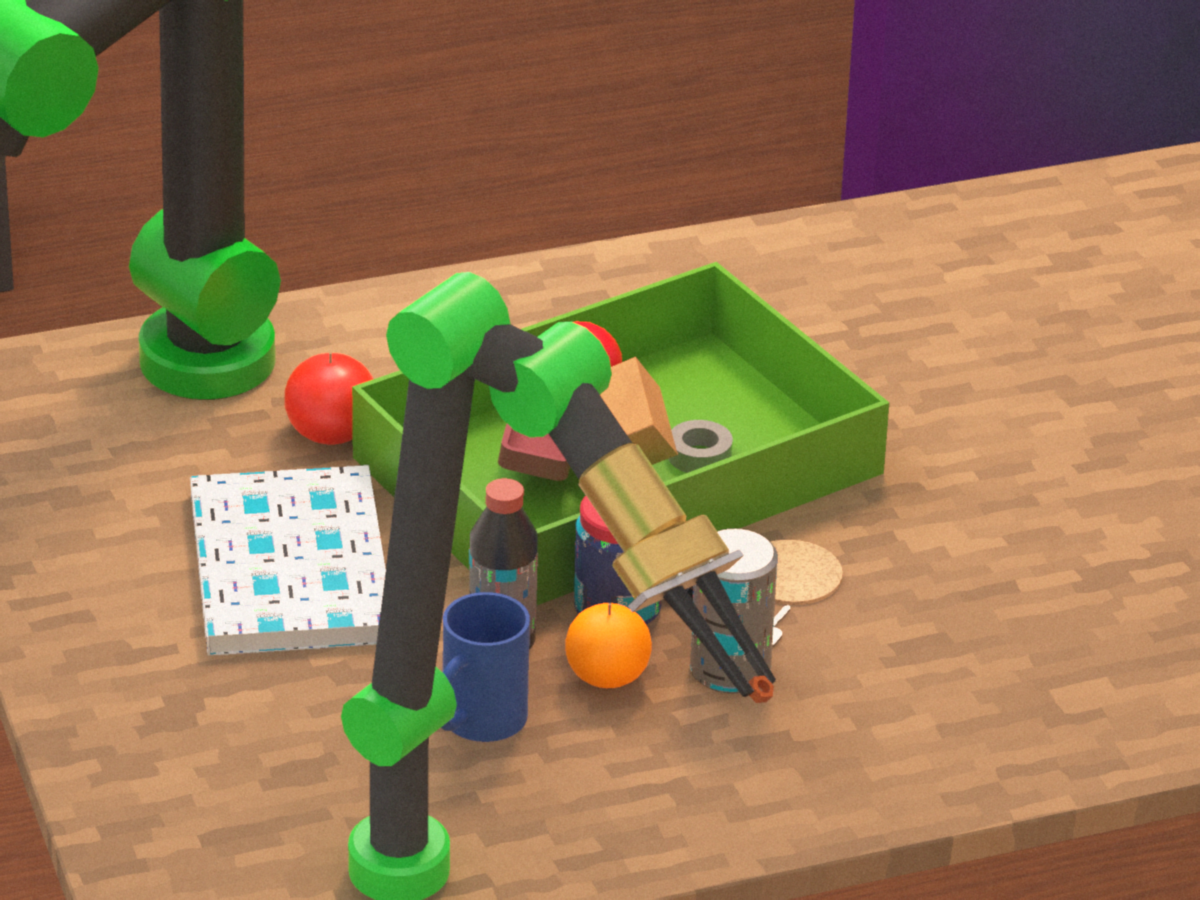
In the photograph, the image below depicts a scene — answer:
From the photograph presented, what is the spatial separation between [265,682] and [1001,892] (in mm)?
1402

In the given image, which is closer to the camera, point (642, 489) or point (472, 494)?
point (642, 489)

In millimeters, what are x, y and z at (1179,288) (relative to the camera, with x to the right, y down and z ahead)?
(537, -150, 3902)

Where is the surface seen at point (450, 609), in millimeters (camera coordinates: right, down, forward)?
(-118, 126, 3320)

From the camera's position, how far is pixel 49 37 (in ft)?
11.092

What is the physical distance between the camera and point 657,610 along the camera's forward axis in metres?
3.464

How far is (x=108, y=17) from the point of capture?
3438 millimetres

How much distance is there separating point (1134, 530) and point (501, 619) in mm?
591

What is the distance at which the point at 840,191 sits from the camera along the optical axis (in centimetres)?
573.4

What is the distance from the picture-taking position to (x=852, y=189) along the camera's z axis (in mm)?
5504

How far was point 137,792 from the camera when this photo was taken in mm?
3277

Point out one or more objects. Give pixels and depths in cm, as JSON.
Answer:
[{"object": "nut", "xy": [764, 686], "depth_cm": 286.5}, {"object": "bottle", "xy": [505, 549], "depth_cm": 336.5}]

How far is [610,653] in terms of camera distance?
3.357 metres

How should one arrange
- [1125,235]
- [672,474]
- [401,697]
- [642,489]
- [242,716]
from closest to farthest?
[642,489] → [401,697] → [242,716] → [672,474] → [1125,235]

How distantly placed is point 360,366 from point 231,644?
33.5cm

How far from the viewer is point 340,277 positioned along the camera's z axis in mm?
5528

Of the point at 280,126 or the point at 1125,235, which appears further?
the point at 280,126

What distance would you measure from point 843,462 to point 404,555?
0.713 metres
